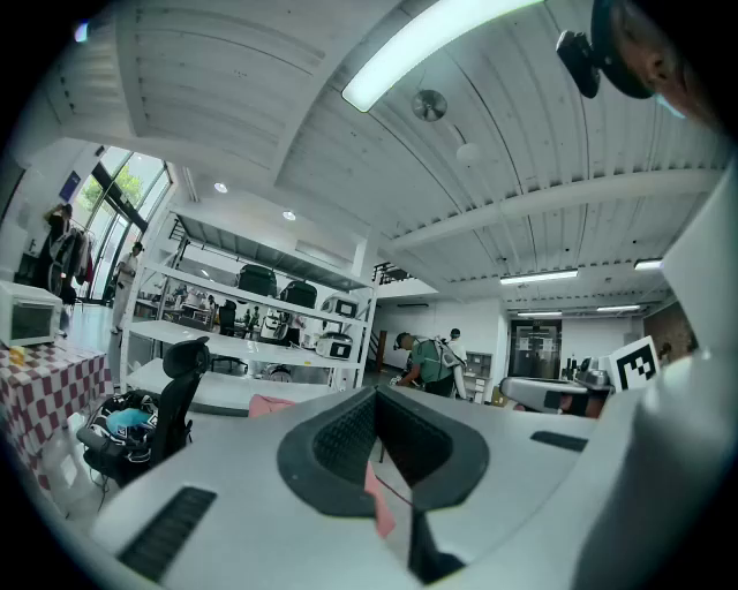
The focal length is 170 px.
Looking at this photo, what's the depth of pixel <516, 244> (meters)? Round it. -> Roughly 1.98 m from the viewpoint.
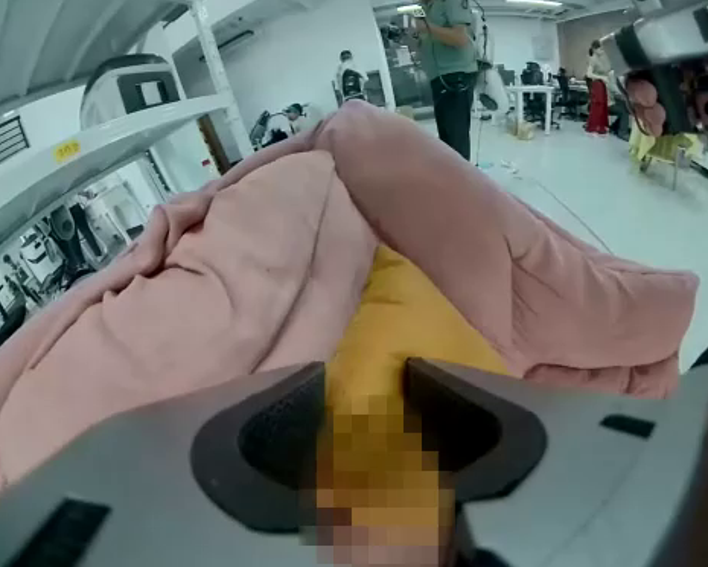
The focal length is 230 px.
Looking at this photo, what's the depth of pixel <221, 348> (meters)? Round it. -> Roughly 0.11 m from the viewpoint.
